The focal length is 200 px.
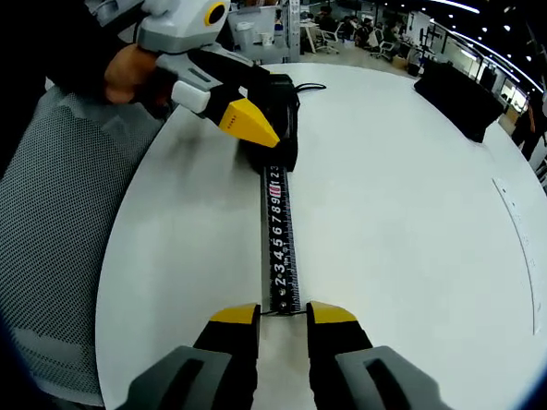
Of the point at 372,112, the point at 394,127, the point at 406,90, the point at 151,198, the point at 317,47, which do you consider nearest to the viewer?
the point at 151,198

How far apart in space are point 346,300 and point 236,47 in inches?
51.25

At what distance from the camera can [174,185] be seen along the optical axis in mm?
201

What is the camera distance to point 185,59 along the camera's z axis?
133mm

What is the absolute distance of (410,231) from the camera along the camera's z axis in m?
0.148

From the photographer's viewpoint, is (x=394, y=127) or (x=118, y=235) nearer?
(x=118, y=235)

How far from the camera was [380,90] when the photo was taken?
1.067 feet

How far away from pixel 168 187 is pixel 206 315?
0.473ft

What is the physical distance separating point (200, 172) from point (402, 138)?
0.270 m

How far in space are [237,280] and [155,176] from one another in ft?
0.558

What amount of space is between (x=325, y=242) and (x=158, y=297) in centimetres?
14.9

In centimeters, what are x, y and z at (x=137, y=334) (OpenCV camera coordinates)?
(-12.0, 11.1, 11.1)

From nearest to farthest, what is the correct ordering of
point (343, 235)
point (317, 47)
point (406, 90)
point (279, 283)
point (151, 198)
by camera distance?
point (279, 283)
point (343, 235)
point (151, 198)
point (406, 90)
point (317, 47)

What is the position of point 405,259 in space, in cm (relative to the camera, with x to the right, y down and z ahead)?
(11.1, 4.6, 13.4)

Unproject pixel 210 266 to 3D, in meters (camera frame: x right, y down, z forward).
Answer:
(-0.051, 0.049, 0.146)

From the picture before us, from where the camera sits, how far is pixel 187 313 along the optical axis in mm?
124

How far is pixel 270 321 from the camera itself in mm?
119

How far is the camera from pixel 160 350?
0.105 meters

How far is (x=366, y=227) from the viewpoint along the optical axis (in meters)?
0.155

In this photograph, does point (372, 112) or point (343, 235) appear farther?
point (372, 112)

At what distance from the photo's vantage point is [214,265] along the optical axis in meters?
0.146

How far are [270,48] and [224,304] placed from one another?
3.716ft

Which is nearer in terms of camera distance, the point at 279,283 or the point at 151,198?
the point at 279,283
